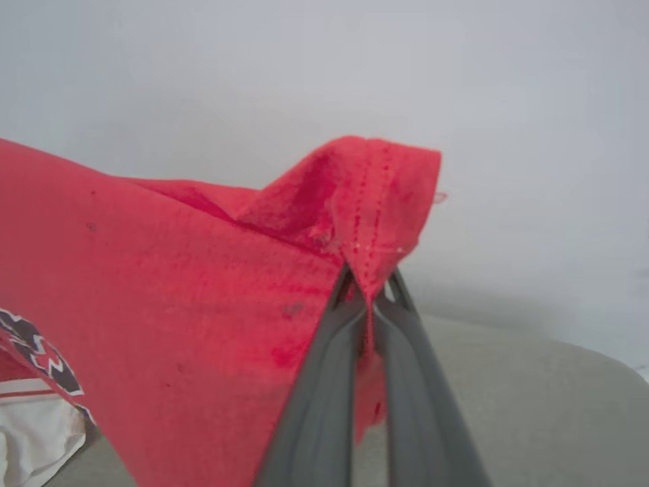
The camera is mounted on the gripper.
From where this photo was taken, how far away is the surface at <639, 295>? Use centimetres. 44.7 cm
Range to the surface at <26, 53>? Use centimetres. 45.3 cm
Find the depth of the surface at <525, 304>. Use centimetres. 52.0 cm
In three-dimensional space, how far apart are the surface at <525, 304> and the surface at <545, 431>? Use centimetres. 25.1 cm
